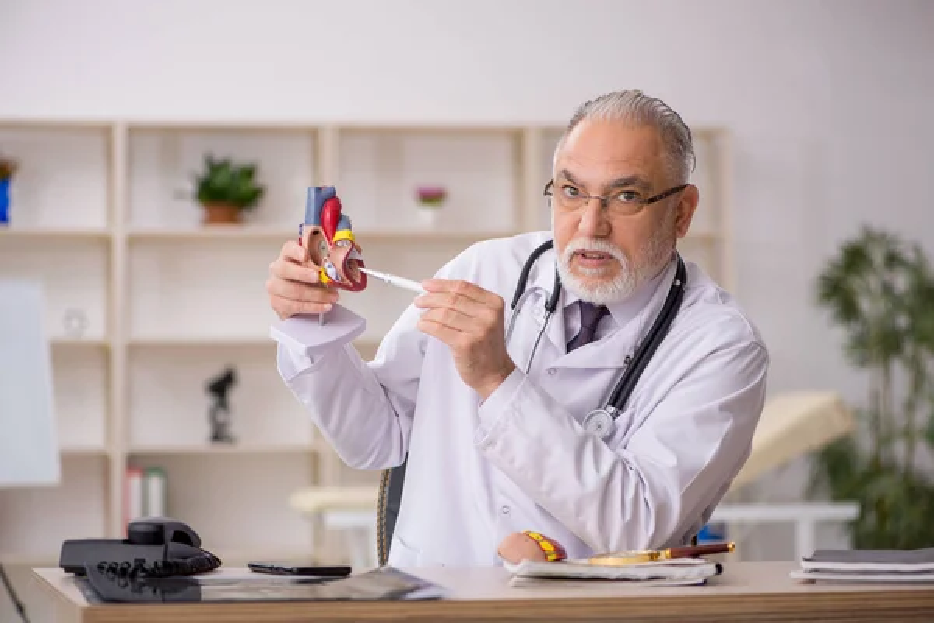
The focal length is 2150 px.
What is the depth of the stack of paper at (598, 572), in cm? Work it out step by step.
Opposite edges: (508, 571), (721, 571)
Physical size across the view ≈ 21.7 cm
Size in the image = 721 - 508 = 213 px
Depth = focal length · physical size / size in the image = 2150 · 21.7 / 213 = 219.0 cm
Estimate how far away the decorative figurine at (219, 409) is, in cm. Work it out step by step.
Opposite edges: (227, 367), (223, 442)
Physical size across the view ≈ 21.1 cm
Size in the image = √((227 - 223)² + (442 - 367)²) = 75 px
Depth = focal length · physical size / size in the image = 2150 · 21.1 / 75 = 604.9 cm
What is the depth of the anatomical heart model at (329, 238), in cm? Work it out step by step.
Opposite edges: (312, 186), (352, 291)
Physical size across the view ≈ 13.1 cm
Size in the image = √((352 - 312)² + (291 - 186)²) = 112 px
Depth = focal length · physical size / size in the image = 2150 · 13.1 / 112 = 251.5 cm
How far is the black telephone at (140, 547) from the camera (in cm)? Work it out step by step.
Opposite edges: (59, 555), (219, 558)
Physical size across the view ≈ 16.8 cm
Size in the image = √((219 - 59)² + (558 - 555)²) = 160 px
Depth = focal length · physical size / size in the image = 2150 · 16.8 / 160 = 225.8 cm
